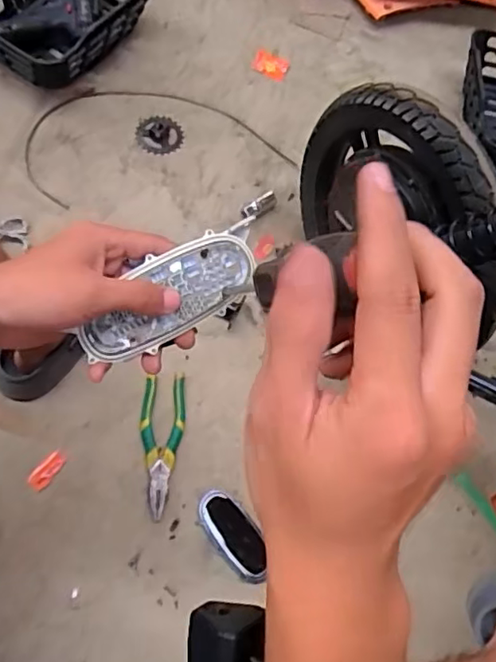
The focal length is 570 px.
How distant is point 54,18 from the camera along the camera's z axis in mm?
1026

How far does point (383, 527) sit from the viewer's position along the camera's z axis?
0.202m

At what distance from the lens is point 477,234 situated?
1.708ft

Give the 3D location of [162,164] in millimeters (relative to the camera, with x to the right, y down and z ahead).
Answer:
(-153, -302, 1015)

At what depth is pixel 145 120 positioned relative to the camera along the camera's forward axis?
102.4cm

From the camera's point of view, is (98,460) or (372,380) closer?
(372,380)

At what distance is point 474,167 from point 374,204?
1.586 ft

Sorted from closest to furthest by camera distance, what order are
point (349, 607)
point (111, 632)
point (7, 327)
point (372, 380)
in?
point (372, 380) < point (349, 607) < point (7, 327) < point (111, 632)

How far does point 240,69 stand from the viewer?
3.680 feet

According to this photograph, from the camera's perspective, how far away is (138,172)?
1.005m

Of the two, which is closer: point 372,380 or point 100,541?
point 372,380

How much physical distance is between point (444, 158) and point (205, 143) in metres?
0.549

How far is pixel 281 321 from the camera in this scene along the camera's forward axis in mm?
197

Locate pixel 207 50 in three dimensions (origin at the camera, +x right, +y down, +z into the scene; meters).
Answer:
(-0.083, -0.573, 1.124)

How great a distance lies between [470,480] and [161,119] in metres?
0.805

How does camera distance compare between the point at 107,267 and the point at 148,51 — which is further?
the point at 148,51

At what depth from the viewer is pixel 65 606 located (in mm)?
764

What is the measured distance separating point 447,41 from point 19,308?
4.085 ft

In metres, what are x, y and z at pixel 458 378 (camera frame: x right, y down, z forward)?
(0.071, 0.015, 0.193)

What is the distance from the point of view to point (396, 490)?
187 mm

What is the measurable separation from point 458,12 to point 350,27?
301 millimetres

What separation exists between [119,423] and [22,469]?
14.0 cm

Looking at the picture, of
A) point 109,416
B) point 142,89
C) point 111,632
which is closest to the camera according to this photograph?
point 111,632
